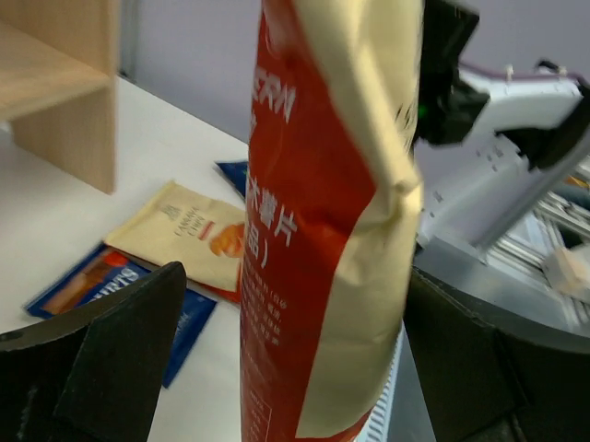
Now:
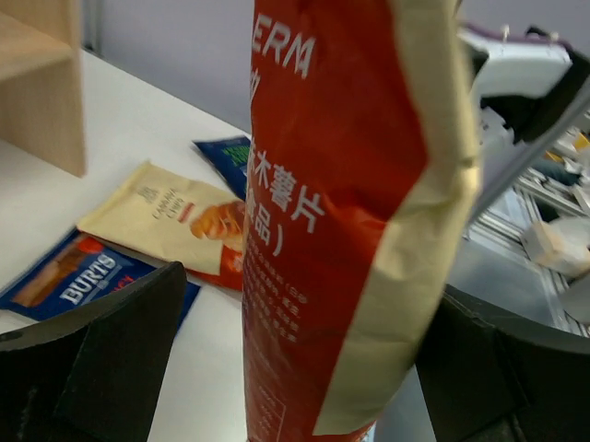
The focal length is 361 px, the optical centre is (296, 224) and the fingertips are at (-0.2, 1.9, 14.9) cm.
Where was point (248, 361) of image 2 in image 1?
[243, 369]
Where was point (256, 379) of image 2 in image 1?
[248, 385]
